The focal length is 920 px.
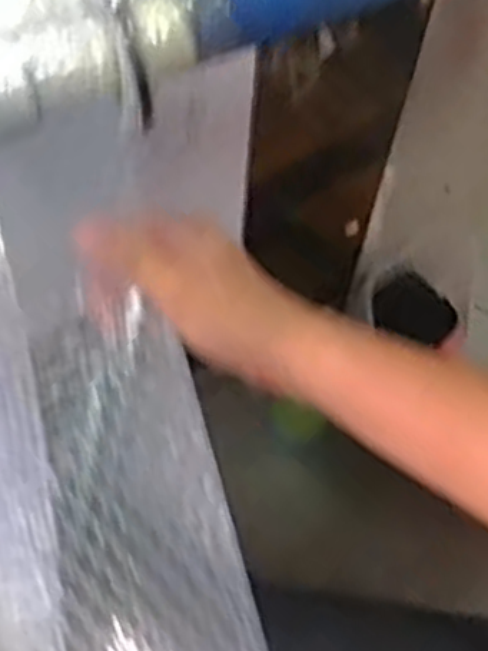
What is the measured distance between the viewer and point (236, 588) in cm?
41.0

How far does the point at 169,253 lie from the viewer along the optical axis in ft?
1.416

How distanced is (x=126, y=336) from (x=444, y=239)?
0.652m

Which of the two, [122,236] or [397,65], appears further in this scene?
[397,65]

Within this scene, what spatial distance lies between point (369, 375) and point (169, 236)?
0.369 ft

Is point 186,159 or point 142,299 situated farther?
point 186,159

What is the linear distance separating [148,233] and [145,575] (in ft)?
0.498

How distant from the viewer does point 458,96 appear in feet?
2.667

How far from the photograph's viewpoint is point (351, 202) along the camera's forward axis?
0.852 m

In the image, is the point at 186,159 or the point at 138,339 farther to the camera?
the point at 186,159

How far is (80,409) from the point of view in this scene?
44.4 cm

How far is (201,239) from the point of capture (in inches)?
17.14

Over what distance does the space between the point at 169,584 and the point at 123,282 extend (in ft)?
0.439

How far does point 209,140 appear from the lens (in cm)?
65.8

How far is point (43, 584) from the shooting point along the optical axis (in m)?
0.440

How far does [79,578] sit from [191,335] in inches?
4.68

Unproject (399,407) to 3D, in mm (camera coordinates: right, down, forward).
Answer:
(69, 35, 418)

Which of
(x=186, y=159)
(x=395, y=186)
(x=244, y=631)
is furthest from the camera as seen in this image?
(x=395, y=186)

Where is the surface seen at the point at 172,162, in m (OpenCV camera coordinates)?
(-0.052, -0.119, 0.658)

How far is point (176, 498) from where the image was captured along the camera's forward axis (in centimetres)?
42.8

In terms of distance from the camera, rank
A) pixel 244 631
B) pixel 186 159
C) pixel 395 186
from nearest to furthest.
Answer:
pixel 244 631
pixel 186 159
pixel 395 186

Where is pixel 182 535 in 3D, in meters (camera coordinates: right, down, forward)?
(-0.027, 0.091, 0.424)

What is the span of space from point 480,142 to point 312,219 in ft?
0.655
